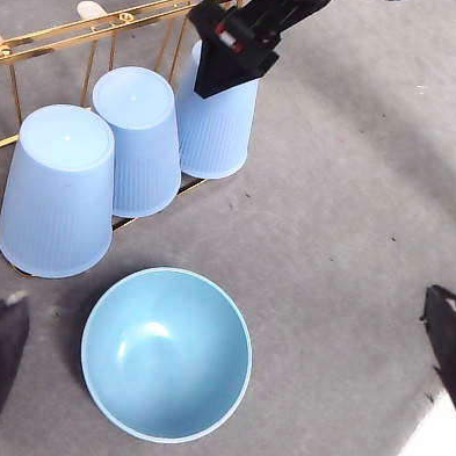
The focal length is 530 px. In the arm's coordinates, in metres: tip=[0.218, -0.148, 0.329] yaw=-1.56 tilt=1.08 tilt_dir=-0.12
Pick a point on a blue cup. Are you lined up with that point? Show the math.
Blue cup: pixel (55, 215)
Where the gripper would land if lowered straight down: below the image
Error right in the image ≈ -0.070 m
Error up in the image ≈ 0.149 m
Image right, in the arm's axes = (cos(yaw), sin(yaw)) = (cos(-1.56), sin(-1.56)) = (0.011, -1.000)
Image up, in the arm's axes = (-sin(yaw), cos(yaw)) = (1.000, 0.011)
Move = error right · image right + error up · image up = -0.070 · (0.011, -1.000) + 0.149 · (1.000, 0.011) = (0.148, 0.072) m
Target = tip + move = (0.218, -0.148) + (0.148, 0.072) = (0.366, -0.076) m
Length of the move = √(0.148² + 0.072²) = 0.165 m
Lined up (within 0.02 m)? 0.165 ≥ 0.02, so no
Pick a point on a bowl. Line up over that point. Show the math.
Bowl: pixel (166, 354)
Where the gripper would land if lowered straight down: below the image
Error right in the image ≈ 0.023 m
Error up in the image ≈ 0.108 m
Image right, in the arm's axes = (cos(yaw), sin(yaw)) = (cos(-1.56), sin(-1.56)) = (0.011, -1.000)
Image up, in the arm's axes = (-sin(yaw), cos(yaw)) = (1.000, 0.011)
Move = error right · image right + error up · image up = 0.023 · (0.011, -1.000) + 0.108 · (1.000, 0.011) = (0.108, -0.022) m
Target = tip + move = (0.218, -0.148) + (0.108, -0.022) = (0.326, -0.170) m
Length of the move = √(0.108² + (-0.022)²) = 0.110 m
Lined up already (within 0.02 m)? 0.110 ≥ 0.02, so no
